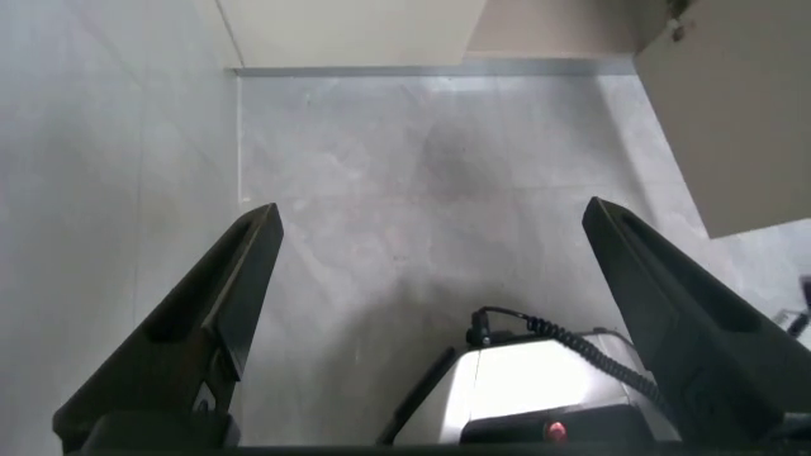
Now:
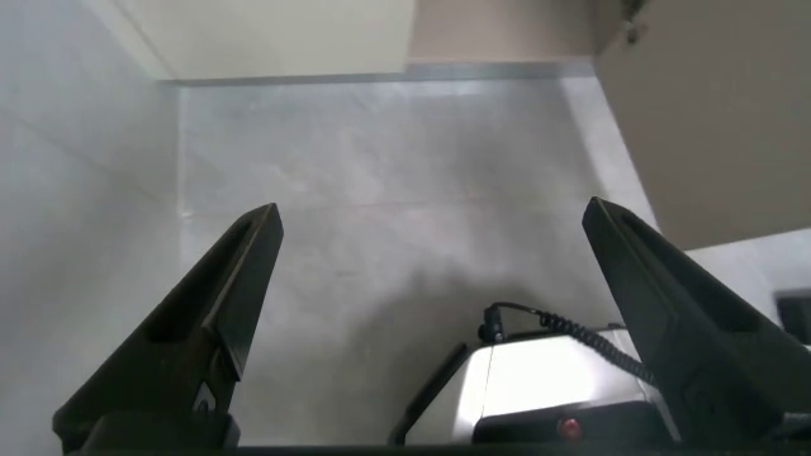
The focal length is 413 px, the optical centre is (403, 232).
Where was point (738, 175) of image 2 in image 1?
[785, 163]
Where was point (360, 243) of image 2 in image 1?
[413, 230]
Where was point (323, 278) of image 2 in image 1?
[378, 262]
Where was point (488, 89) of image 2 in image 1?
[530, 85]
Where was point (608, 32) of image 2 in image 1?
[651, 31]
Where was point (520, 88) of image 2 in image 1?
[558, 84]
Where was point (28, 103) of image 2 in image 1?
[148, 79]
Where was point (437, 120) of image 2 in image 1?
[483, 114]
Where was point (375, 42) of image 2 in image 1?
[439, 35]
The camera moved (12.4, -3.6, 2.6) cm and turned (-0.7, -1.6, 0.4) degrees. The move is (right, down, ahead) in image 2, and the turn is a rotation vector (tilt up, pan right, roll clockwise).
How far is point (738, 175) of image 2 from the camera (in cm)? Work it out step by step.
Match in image 1: (785, 163)
Lens distortion: too large to triangulate
Depth ≈ 57.1 cm
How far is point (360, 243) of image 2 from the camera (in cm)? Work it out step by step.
Match in image 1: (413, 230)
Lens distortion: small
With the camera's turn undone = (413, 230) rotated by (0.7, 1.6, -0.4) degrees = (425, 225)
Shift in x = 425 - 360 = 65 px
Pixels from centre = 425 - 403 = 22 px
Depth = (focal length * move right - pixels from centre * move ahead) / shift = (413 * 12.4 - 22 * 2.6) / 65 = (5121.2 - 57.2) / 65 = 5064 / 65 = 77.9 cm
